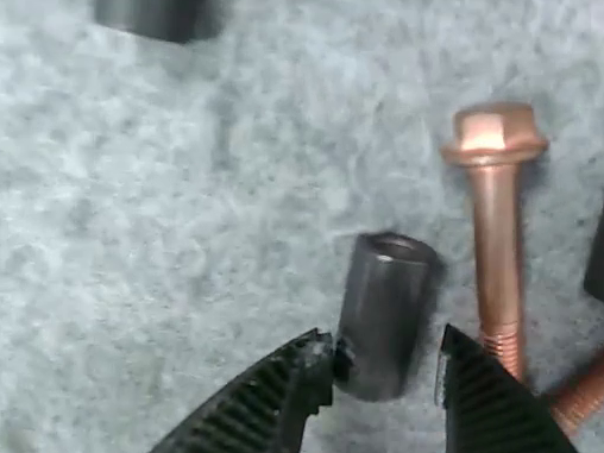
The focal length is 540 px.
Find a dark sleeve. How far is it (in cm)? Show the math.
Location: (383, 307)
Edges: (362, 398), (404, 236)
Size in the image = √((404 - 362)² + (398 - 236)²) = 167 px
Physical size ≈ 3.8 cm
Distance from the camera = focal length · physical size / size in the image = 540 · 3.8 / 167 = 12.3 cm
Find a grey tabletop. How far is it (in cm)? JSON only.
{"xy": [140, 232], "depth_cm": 12.9}
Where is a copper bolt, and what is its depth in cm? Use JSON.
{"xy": [492, 232], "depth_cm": 11.2}
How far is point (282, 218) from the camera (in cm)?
12.5
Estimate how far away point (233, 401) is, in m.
0.104
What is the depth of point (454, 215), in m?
0.119
